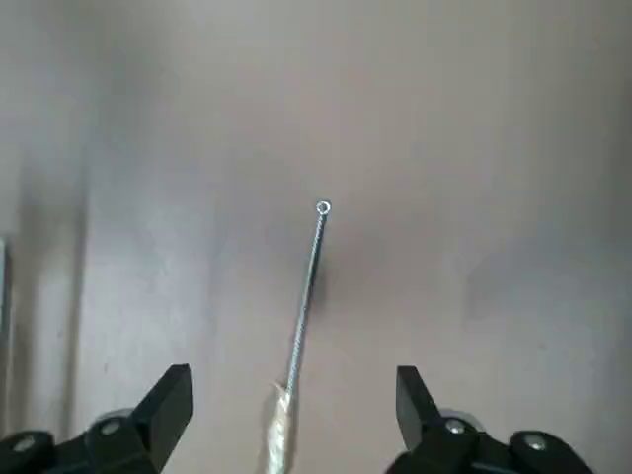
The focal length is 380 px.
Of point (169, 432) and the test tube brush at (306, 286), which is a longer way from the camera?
test tube brush at (306, 286)
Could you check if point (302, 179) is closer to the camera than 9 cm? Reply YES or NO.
NO
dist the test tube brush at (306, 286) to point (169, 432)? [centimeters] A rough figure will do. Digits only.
10
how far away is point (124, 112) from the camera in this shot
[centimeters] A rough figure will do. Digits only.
20
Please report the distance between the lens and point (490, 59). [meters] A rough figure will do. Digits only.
0.18
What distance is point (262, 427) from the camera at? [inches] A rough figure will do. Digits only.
8
